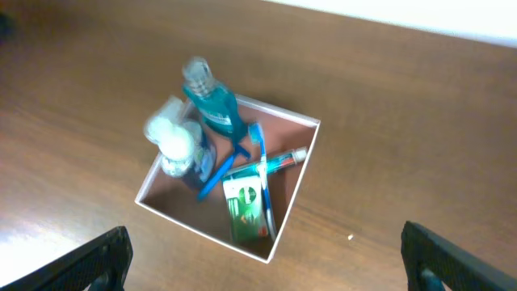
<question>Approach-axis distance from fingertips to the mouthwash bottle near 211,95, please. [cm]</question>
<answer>25.4 cm.</answer>
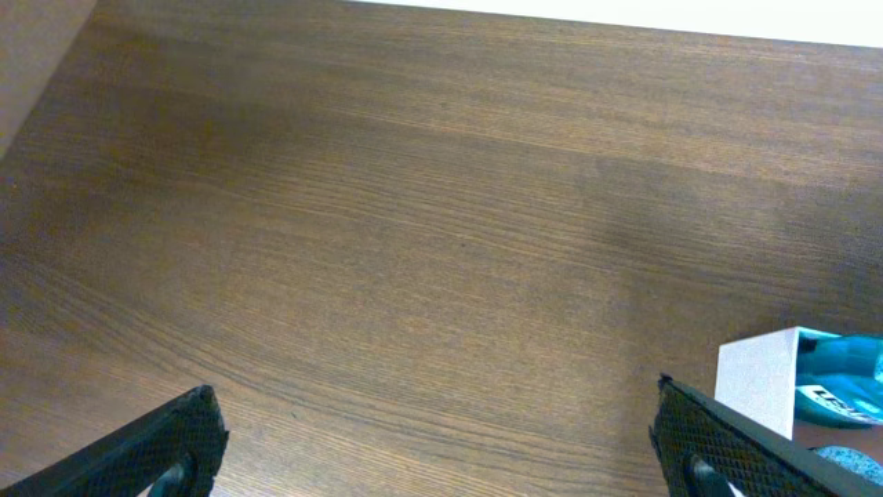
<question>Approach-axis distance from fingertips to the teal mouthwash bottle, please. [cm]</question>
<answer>10.0 cm.</answer>
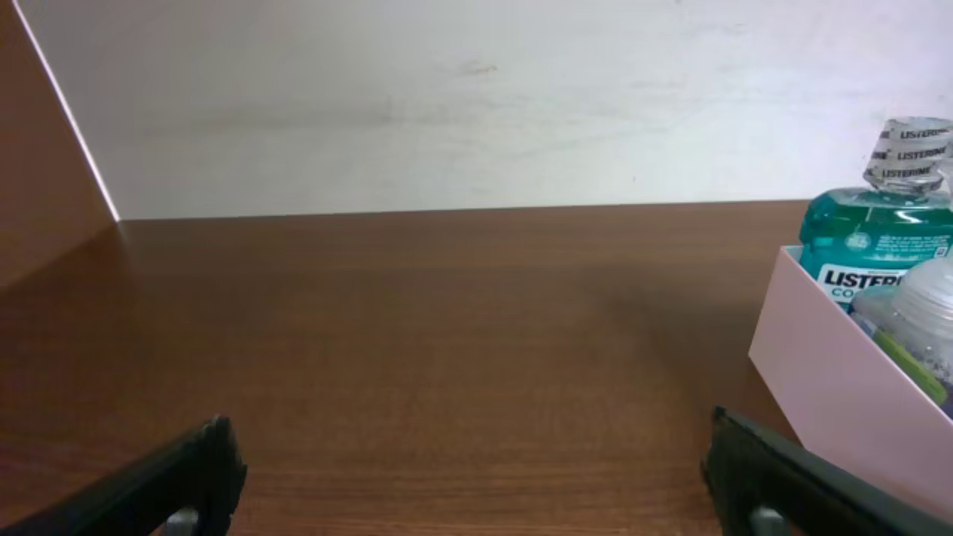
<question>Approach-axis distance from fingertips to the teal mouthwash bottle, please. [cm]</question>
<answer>17.5 cm.</answer>
